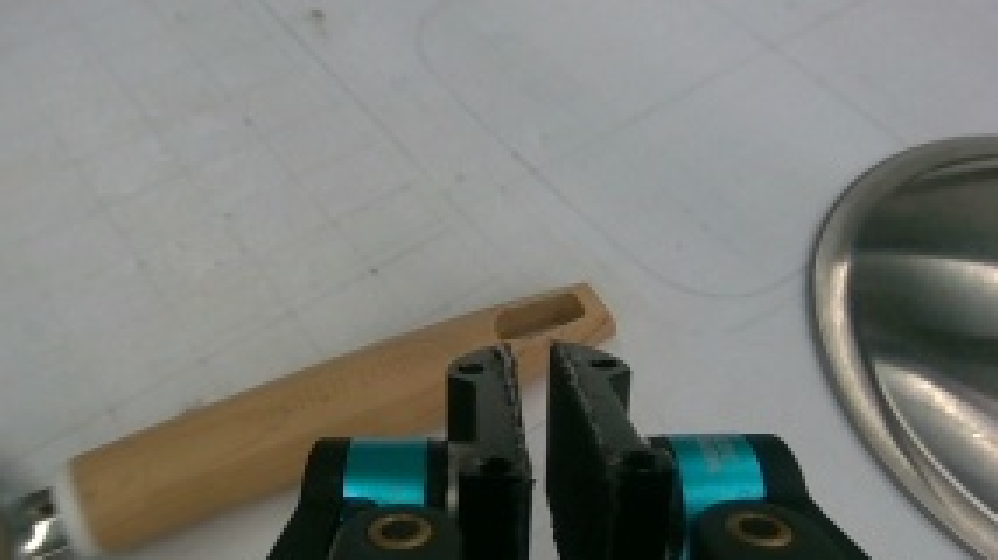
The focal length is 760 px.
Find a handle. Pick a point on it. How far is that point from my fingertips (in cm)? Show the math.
Where the fingertips would meet: at (510, 425), depth ≈ 11.2 cm
Handle: at (222, 456), depth ≈ 14.7 cm
Forward = object depth − fingertip depth = 14.7 − 11.2 = 3.5 cm
Right of the fingertips ≈ -5.3 cm
Down from the fingertips ≈ 0.8 cm
Distance = √(forward² + right² + down²) = √(3.5² + (-5.3)² + 0.8²) = 6.4 cm
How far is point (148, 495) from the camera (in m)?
0.142
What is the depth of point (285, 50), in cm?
23.8
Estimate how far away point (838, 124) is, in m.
0.227
